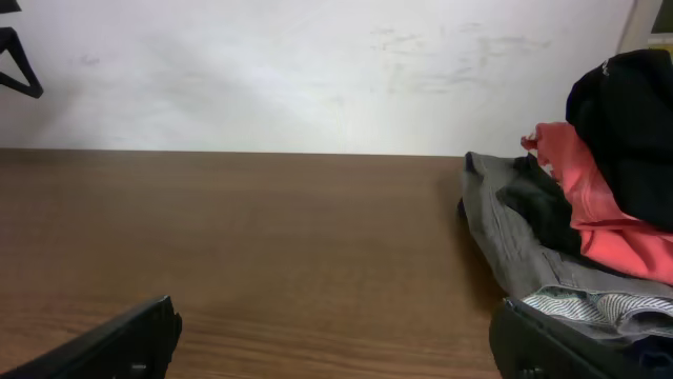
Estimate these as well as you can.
Can you tell if the clothes seen at (631,105) is closer to the camera than the white wall seen at (314,73)?
Yes.

I'm trying to tell which is farther from the camera, pixel (632,264) or pixel (95,194).
Pixel (95,194) is deeper.

Who's closer to the camera, pixel (504,363) or pixel (463,98)?
Pixel (504,363) is nearer the lens.

Is pixel (199,241) at a shallower depth than pixel (451,58)?
Yes.

